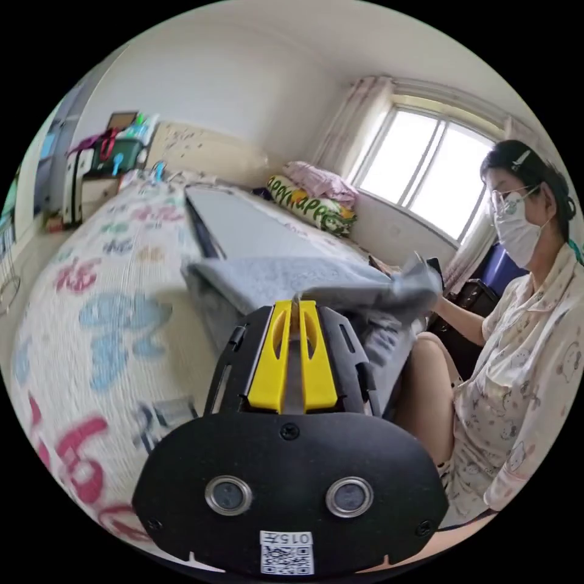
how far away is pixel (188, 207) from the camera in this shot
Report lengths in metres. I'd say 0.715 m.
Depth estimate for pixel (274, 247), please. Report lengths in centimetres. 63.0 cm.
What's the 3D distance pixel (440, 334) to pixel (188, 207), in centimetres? Around 168.5 cm.
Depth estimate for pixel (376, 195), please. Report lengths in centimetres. Approximately 183.7 cm.
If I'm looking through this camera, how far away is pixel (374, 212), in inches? Somewhere near 69.5 in.
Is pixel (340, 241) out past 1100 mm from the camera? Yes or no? yes
